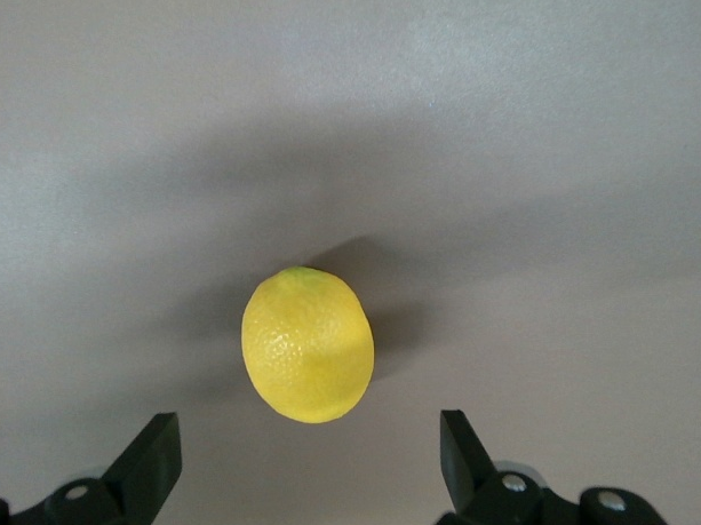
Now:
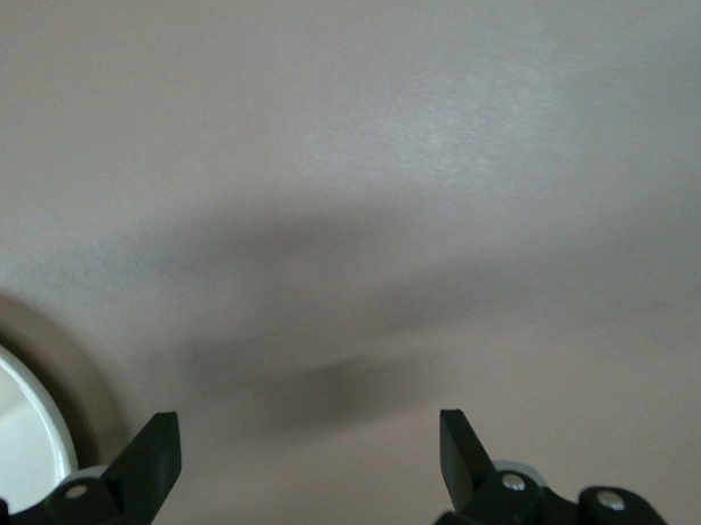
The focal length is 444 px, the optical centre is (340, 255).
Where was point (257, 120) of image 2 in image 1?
[24, 138]
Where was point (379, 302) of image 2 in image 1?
[152, 304]
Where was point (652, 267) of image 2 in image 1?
[387, 285]
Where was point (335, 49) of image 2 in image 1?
[86, 73]
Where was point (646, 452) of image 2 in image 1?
[389, 437]
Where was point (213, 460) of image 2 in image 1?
[31, 427]
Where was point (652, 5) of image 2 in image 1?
[377, 41]
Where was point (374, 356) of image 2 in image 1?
[153, 349]
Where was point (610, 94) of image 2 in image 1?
[343, 125]
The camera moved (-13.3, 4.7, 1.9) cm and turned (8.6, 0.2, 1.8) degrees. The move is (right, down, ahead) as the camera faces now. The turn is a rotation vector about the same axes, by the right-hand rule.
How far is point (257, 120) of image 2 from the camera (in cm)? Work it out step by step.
Same point in image 1: (24, 138)
Lens distortion: small
With the camera's turn undone = (24, 138) rotated by (-8.6, -0.2, -1.8) degrees = (27, 217)
Shift in x = 27 − 257 = -230 px
Pixels from centre = 27 − 340 = -313 px
Depth = (focal length × move right − pixels from centre × move ahead) / shift = (444 × (-13.3) − (-313) × 1.9) / (-230) = (-5905.2 − (-594.7)) / (-230) = -5310.5 / (-230) = 23.1 cm
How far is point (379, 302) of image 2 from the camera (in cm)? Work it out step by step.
Same point in image 1: (152, 304)
Lens distortion: small
With the camera's turn undone = (152, 304) rotated by (-8.6, -0.2, -1.8) degrees = (147, 379)
Shift in x = 147 − 379 = -232 px
Pixels from centre = 147 − 340 = -193 px
Depth = (focal length × move right − pixels from centre × move ahead) / shift = (444 × (-13.3) − (-193) × 1.9) / (-232) = (-5905.2 − (-366.7)) / (-232) = -5538.5 / (-232) = 23.9 cm
